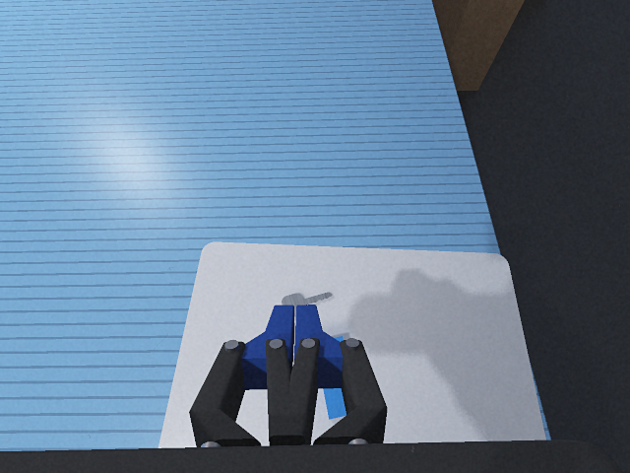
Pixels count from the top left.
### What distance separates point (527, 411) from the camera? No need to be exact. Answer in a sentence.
From where the picture was taken, point (527, 411) is about 30 cm away.

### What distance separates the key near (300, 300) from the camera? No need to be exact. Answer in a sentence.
From where the picture was taken, the key near (300, 300) is about 34 cm away.

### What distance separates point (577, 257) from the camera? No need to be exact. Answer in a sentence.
From where the picture was taken, point (577, 257) is about 132 cm away.

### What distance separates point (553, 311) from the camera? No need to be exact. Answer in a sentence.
From where the picture was taken, point (553, 311) is about 123 cm away.

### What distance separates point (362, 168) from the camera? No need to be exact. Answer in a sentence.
From where the picture was taken, point (362, 168) is about 42 cm away.

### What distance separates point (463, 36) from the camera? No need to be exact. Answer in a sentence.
From where the picture was taken, point (463, 36) is about 146 cm away.

